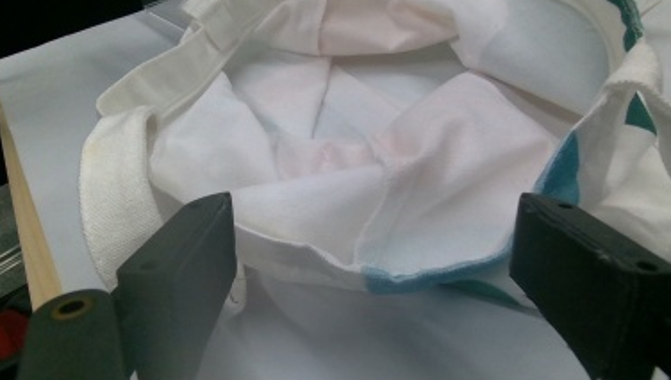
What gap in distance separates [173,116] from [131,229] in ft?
0.505

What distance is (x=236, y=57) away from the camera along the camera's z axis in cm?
32.4

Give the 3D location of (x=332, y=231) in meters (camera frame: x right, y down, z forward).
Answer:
(-0.001, 0.016, 0.155)

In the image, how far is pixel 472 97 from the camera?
0.201m

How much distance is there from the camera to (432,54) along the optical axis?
0.986ft

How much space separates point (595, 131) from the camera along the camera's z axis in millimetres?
134

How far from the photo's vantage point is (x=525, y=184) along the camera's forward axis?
17.6 centimetres

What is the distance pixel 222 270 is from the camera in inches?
3.52

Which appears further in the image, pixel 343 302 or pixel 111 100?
pixel 111 100

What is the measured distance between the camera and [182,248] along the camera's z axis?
73 millimetres

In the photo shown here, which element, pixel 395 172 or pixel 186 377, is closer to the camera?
pixel 186 377

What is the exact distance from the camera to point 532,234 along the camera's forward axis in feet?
0.298

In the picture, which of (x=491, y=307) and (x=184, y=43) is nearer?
(x=491, y=307)

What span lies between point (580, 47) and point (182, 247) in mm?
211

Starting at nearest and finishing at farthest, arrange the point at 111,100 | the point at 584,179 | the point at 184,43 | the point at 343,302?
the point at 584,179 → the point at 343,302 → the point at 111,100 → the point at 184,43

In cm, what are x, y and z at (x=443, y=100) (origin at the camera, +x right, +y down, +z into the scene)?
(5.5, -4.6, 19.8)

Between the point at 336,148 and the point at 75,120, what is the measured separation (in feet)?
0.865

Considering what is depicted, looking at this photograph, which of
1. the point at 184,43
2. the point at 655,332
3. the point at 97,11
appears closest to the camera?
the point at 655,332

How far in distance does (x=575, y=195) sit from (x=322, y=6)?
22.6cm

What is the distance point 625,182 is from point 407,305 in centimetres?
11.0

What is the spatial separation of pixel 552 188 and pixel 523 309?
5.6 cm

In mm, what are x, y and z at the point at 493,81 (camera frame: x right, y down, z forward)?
(93, -64, 227)

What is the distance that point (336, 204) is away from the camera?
15.5 cm
